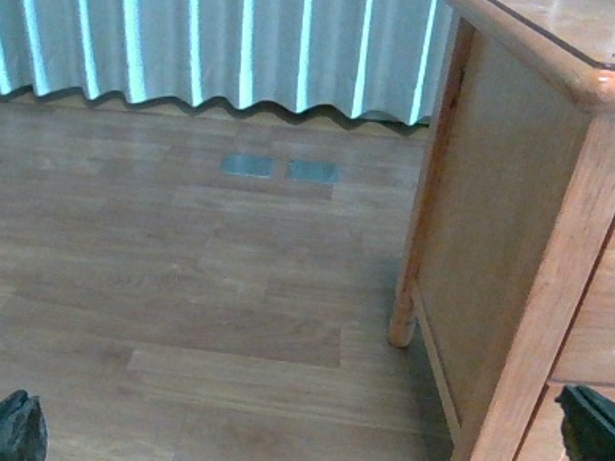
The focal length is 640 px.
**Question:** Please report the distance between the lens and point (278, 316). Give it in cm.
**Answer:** 105 cm

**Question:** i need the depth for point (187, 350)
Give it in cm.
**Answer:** 94 cm

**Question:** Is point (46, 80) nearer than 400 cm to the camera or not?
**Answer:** yes

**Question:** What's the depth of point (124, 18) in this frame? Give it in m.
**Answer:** 1.81 m

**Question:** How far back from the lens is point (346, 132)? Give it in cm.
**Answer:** 196 cm

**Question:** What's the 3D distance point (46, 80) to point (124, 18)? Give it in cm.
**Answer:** 33 cm

